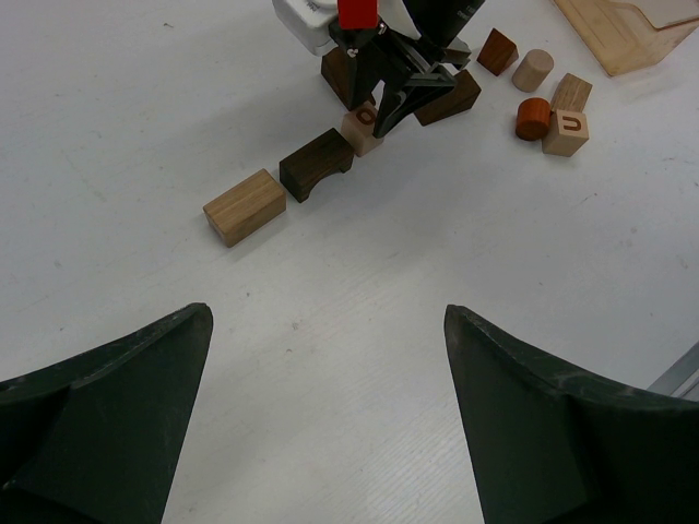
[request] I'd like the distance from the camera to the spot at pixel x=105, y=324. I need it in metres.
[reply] About 0.322 m.
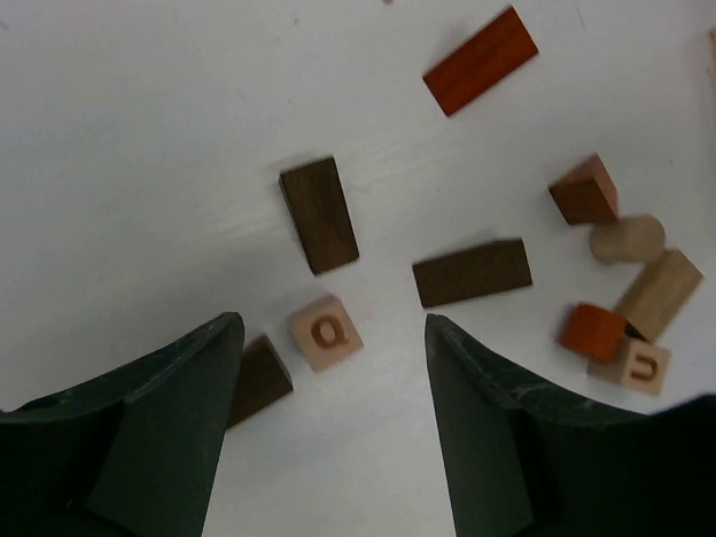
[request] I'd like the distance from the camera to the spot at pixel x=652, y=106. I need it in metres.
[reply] About 0.302 m.
